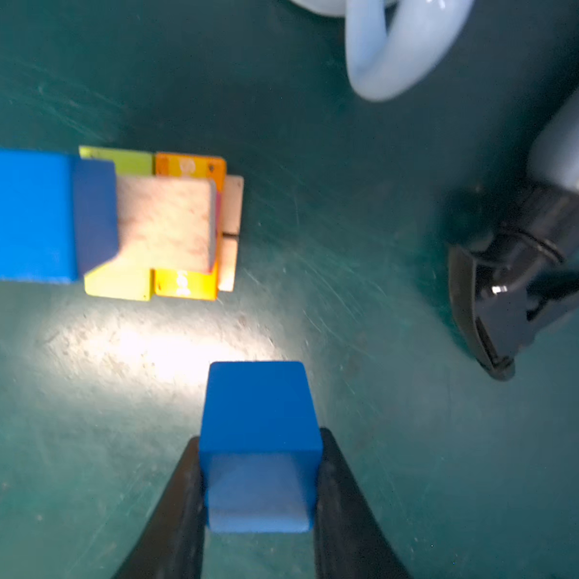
1. the small blue wooden cube @ (x=258, y=437) broader than 0.011 m
Return a boolean.
True
2. The small blue wooden cube @ (x=258, y=437) is how far from the camera in meters?
0.076
